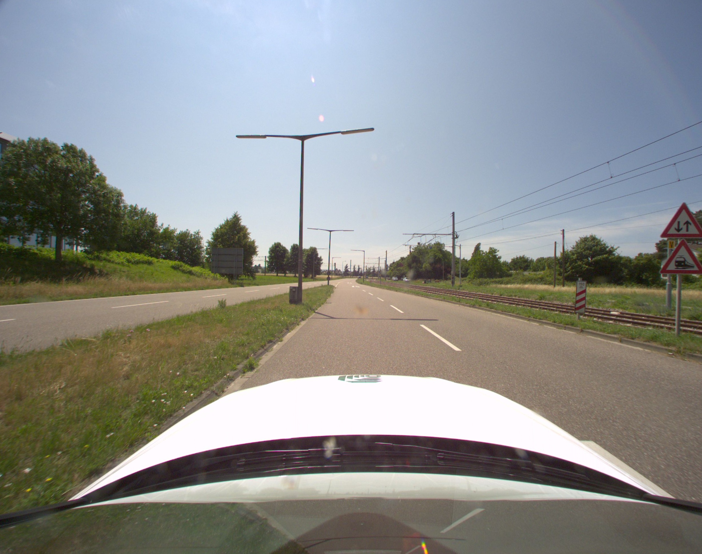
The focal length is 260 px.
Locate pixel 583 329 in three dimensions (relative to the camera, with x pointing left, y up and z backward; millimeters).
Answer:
(-6050, -1407, -6993)

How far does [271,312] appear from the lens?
8.97 meters

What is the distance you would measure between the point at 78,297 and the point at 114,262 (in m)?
20.6

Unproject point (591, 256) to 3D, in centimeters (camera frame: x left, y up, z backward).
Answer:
(-4563, 361, -5088)

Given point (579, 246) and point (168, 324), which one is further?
point (579, 246)

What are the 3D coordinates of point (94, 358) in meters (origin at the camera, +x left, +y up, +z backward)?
(3.90, -1.23, -3.92)

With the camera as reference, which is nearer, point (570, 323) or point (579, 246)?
point (570, 323)

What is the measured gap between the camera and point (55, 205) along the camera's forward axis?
64.1 ft

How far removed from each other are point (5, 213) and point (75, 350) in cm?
2444

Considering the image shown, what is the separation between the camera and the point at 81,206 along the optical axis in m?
21.1

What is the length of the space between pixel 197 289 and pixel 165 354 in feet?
68.5

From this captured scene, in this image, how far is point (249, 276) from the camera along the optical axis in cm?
5736

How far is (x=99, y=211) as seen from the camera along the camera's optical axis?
22.3 m

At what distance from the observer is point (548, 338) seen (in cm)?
638

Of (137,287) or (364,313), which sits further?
(137,287)

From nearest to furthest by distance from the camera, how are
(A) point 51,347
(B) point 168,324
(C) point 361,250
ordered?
1. (A) point 51,347
2. (B) point 168,324
3. (C) point 361,250

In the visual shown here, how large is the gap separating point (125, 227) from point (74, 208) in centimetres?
439

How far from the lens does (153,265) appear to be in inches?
1352

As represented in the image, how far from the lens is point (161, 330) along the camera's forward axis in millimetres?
6510

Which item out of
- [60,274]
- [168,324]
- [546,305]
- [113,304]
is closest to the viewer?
[168,324]

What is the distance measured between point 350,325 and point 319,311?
3.98m

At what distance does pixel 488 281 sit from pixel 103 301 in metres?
53.7

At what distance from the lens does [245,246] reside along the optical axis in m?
36.0
